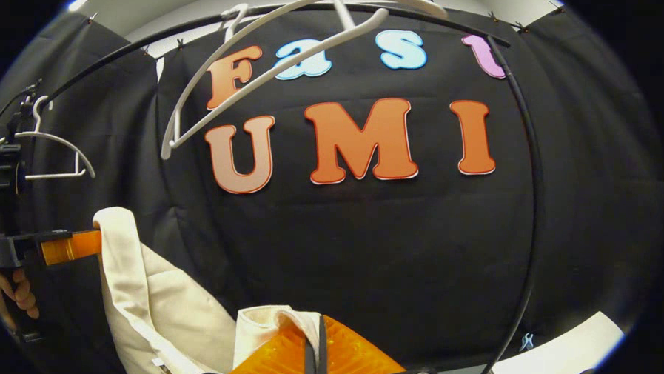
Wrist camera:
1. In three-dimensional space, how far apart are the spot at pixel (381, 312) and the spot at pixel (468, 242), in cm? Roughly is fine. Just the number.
48
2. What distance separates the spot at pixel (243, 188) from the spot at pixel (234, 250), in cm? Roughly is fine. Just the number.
33
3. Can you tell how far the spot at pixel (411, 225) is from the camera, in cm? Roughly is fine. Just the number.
82
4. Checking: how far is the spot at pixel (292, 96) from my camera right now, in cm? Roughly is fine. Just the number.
88
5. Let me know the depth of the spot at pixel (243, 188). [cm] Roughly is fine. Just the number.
93
